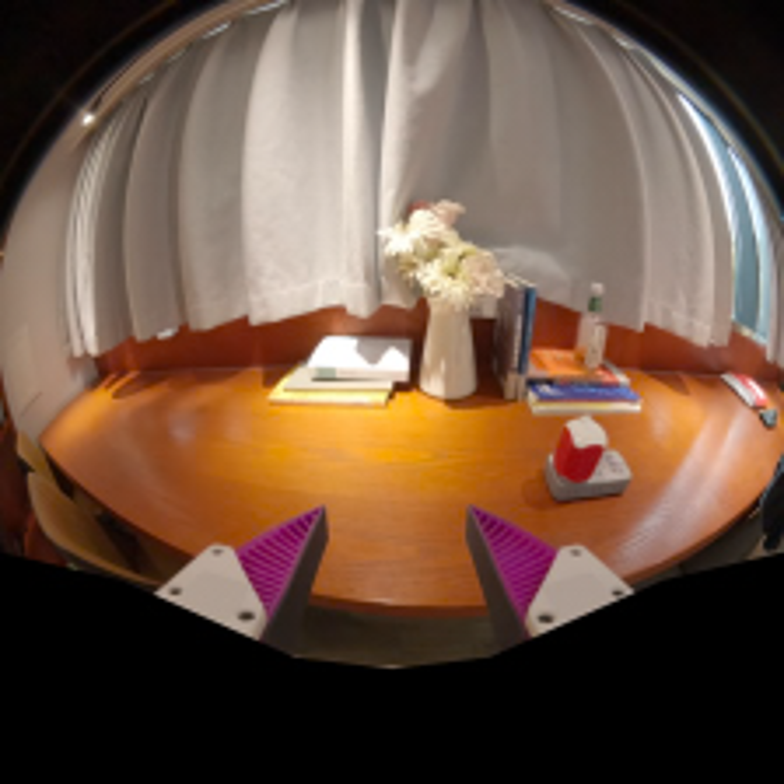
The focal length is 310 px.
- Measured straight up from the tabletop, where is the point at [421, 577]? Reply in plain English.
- It's 0.0 centimetres up.
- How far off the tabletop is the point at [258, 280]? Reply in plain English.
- Its height is 27.6 centimetres.
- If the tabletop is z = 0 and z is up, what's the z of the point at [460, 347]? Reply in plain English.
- Its height is 10.7 centimetres.
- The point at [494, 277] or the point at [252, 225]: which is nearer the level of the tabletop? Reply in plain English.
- It's the point at [494, 277].
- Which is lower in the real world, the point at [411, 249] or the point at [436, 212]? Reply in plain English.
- The point at [411, 249] is lower.
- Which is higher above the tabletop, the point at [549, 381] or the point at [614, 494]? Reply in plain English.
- The point at [549, 381] is higher.
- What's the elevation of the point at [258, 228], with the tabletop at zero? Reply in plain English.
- It's 39.1 centimetres up.
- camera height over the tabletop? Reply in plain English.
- The camera is at 33.1 centimetres.
